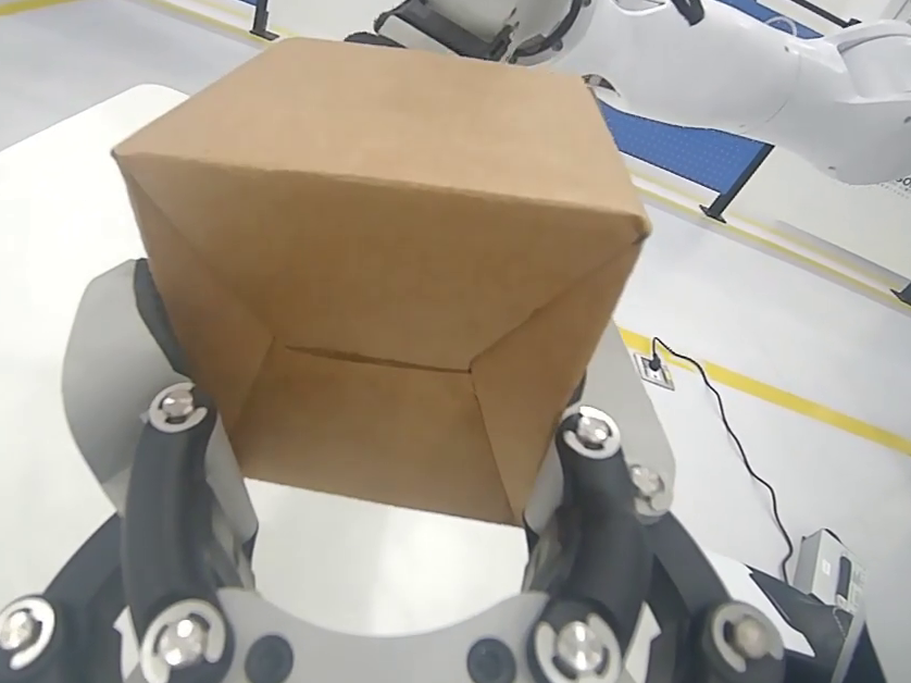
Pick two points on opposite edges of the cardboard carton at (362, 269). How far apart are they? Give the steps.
Physical size ≈ 8.2 cm
Opposite edges: (141, 232), (611, 311)
Size in the image = sqrt((611 - 141)^2 + (311 - 232)^2) = 477 px
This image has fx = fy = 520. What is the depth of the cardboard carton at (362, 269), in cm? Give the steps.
Depth = focal length * physical size / size in the image = 520 * 8.2 / 477 = 8.9 cm
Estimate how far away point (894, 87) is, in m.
0.327
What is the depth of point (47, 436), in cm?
27.7
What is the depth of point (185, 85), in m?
2.125
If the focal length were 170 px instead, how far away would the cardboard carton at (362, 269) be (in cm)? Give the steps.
Depth = focal length * physical size / size in the image = 170 * 8.2 / 477 = 2.9 cm
